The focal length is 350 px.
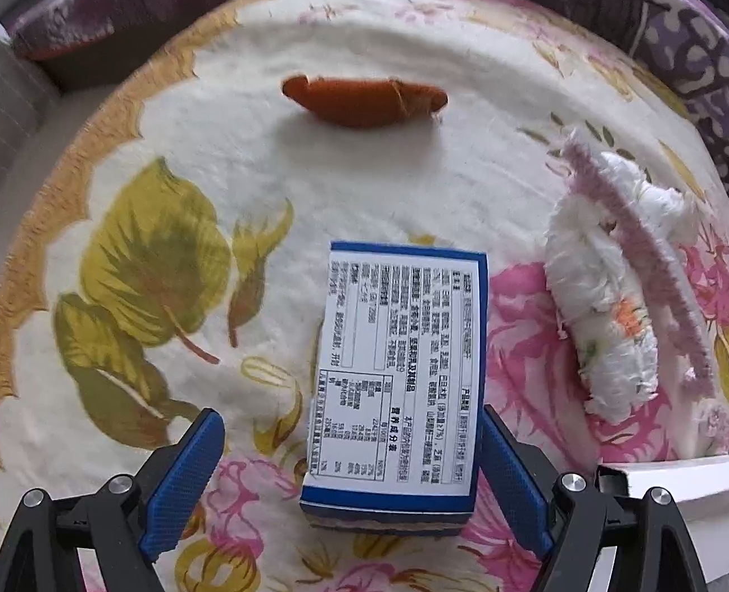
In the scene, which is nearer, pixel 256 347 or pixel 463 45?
pixel 256 347

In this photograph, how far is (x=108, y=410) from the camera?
121 millimetres

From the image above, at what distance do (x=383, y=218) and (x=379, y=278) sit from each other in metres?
0.04

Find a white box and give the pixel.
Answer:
(683, 480)

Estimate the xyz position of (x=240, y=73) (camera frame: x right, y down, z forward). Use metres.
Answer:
(-0.077, -0.145, 0.180)

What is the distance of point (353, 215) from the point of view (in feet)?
0.47

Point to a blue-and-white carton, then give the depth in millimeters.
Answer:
(397, 376), 106 millimeters

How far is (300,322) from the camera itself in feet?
0.43

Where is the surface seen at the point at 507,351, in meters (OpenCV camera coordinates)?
(0.055, 0.021, 0.124)

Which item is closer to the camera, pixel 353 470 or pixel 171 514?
pixel 171 514

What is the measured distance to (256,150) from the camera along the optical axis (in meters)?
0.16

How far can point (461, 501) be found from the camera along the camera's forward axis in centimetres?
9.2

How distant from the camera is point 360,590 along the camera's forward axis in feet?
0.32

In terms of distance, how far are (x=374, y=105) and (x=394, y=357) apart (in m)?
0.12

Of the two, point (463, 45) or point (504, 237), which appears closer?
point (504, 237)

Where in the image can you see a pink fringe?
[652, 247]

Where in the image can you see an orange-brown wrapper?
(363,99)

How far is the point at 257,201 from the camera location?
147mm

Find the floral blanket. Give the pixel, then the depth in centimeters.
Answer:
(175,298), 13.5 centimeters

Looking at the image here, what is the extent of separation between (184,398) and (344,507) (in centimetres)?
7.8

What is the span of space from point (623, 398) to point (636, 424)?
0.04 m

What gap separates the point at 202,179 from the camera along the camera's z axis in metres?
0.15
